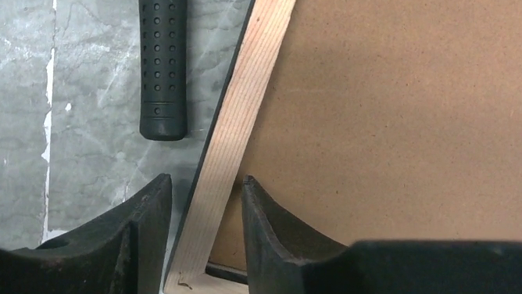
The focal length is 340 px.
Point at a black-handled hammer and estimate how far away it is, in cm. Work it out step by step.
Location: (162, 40)
Endpoints: (141, 47), (186, 47)
Size in pixels = 186 − 141 = 45 px
Actual size ≈ 1.8 cm
Depth = focal length × actual size / size in pixels = 340 × 1.8 / 45 = 13.6 cm
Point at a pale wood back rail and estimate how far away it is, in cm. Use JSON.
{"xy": [256, 87], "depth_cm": 14.3}
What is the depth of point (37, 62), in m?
0.15
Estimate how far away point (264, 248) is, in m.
0.07
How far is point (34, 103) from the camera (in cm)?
15.0
